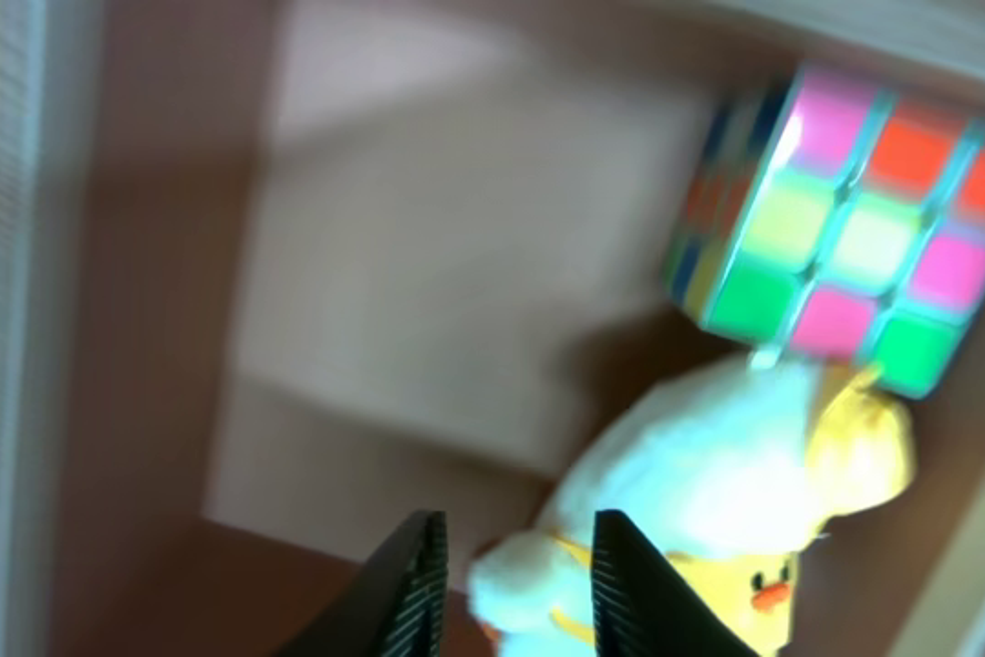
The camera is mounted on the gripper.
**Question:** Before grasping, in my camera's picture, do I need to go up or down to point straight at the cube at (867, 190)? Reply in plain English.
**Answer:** Go up to aim at the cube at (867, 190).

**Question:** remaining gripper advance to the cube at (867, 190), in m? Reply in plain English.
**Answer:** 0.050 m ahead.

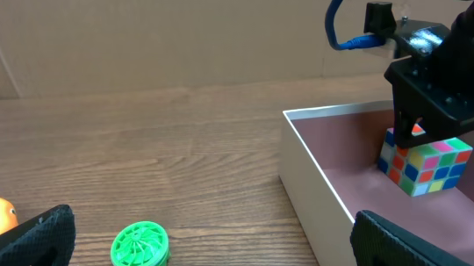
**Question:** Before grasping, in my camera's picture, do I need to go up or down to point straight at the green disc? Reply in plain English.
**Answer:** Go down to aim at the green disc.

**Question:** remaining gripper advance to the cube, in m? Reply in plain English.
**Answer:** 0.169 m ahead.

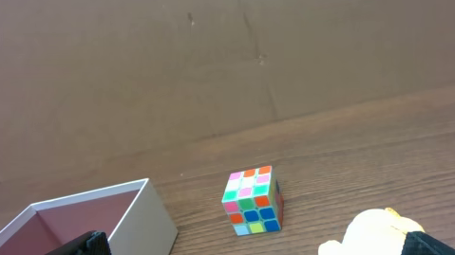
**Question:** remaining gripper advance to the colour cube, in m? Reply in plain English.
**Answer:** 0.210 m ahead.

